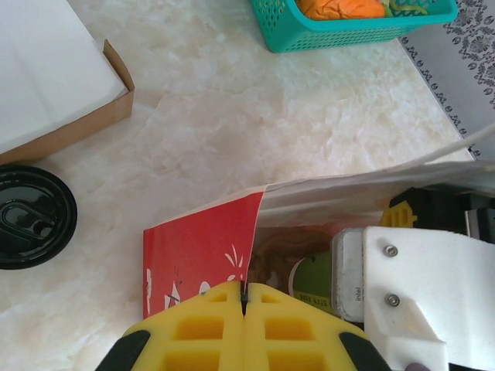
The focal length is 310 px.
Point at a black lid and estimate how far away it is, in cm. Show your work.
Location: (39, 209)
Opposite edges: (38, 168), (38, 263)
Size in the image = 263 - 168 = 95 px
Actual size ≈ 8.5 cm
Depth = focal length · actual size / size in the image = 310 · 8.5 / 95 = 27.7 cm
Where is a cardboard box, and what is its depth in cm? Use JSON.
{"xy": [117, 110], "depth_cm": 31.5}
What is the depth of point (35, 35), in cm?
28.5
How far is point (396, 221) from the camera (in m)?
0.208
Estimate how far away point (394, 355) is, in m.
0.108
